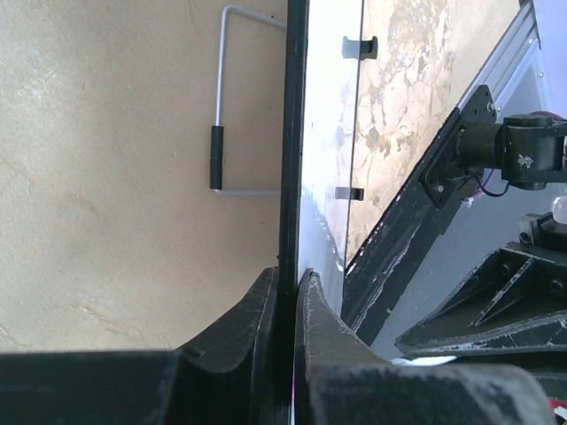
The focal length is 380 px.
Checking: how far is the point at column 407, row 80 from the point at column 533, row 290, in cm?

35.0 centimeters.

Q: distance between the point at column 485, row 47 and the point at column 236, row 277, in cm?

50.8 centimeters.

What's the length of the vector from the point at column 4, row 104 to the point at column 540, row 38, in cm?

78.8 centimeters.

